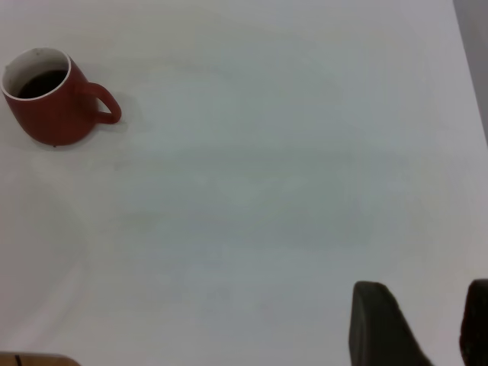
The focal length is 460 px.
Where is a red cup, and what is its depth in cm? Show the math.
Pixel: (53, 114)
Edges: (25, 131), (82, 73)
Span in pixels = sqrt((82 - 25)^2 + (131 - 73)^2) = 81 px
Physical span ≈ 9.5 cm
Depth = focal length * physical span / span in pixels = 460 * 9.5 / 81 = 54.0 cm
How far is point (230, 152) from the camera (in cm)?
55.8
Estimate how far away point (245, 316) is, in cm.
46.3
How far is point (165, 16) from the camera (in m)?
0.671
